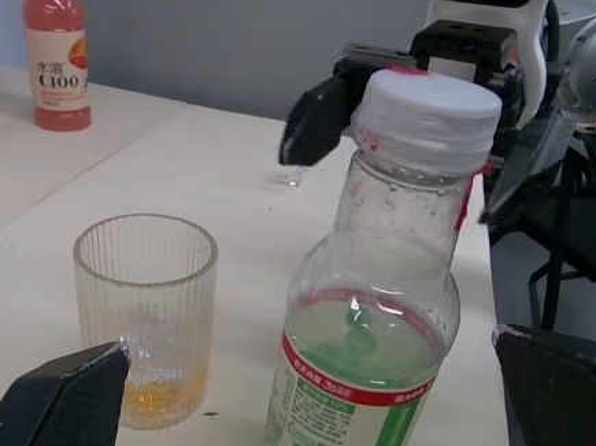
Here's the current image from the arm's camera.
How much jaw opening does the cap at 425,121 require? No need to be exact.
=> 38 mm
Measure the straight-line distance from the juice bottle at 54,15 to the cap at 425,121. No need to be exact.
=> 541 mm
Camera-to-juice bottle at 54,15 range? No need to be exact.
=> 554 mm
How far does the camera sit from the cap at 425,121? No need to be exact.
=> 147 mm
